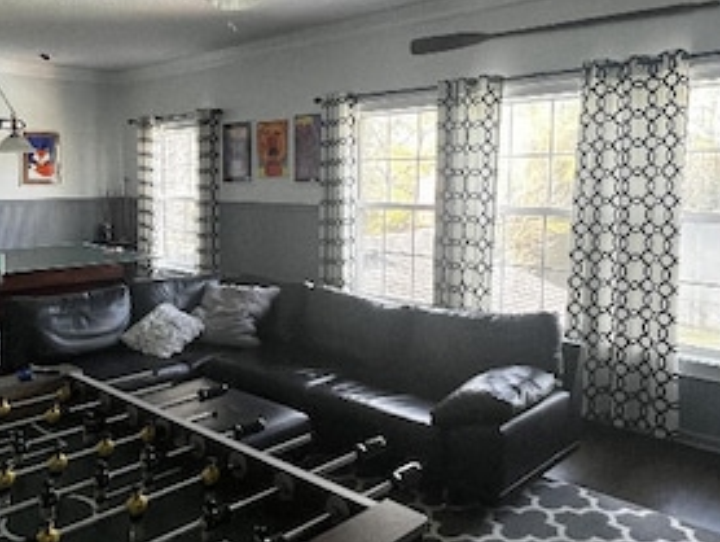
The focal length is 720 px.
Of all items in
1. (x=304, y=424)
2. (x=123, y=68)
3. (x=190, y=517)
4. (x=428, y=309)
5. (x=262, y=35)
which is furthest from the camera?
(x=123, y=68)

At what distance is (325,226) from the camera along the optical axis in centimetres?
562

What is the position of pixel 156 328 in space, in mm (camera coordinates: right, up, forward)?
(-1266, -341, 4258)

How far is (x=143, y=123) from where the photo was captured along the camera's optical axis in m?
7.02

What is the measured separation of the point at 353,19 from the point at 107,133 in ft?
11.9

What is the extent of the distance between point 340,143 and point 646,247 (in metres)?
2.31

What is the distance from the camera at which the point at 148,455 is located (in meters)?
1.77

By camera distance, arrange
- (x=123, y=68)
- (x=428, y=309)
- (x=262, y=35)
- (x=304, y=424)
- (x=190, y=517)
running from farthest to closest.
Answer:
(x=123, y=68) > (x=262, y=35) > (x=428, y=309) > (x=304, y=424) > (x=190, y=517)

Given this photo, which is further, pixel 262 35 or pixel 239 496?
pixel 262 35

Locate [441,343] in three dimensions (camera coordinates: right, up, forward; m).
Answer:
(0.39, -0.37, 3.91)

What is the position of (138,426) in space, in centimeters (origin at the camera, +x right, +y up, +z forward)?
(-64, -44, 199)

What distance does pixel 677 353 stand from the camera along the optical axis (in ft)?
13.6

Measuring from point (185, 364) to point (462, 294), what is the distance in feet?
6.20

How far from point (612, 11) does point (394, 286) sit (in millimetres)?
2358

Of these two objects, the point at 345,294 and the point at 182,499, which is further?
the point at 345,294

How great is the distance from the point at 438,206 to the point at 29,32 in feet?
11.7

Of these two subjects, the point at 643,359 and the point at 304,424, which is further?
the point at 643,359

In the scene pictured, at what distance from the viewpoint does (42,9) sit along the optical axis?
4.69 metres

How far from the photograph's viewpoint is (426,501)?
3314mm

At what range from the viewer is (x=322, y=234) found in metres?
5.65

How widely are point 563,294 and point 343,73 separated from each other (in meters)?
2.34

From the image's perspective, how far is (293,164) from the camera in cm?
593

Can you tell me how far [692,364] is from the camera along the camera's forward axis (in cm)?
416
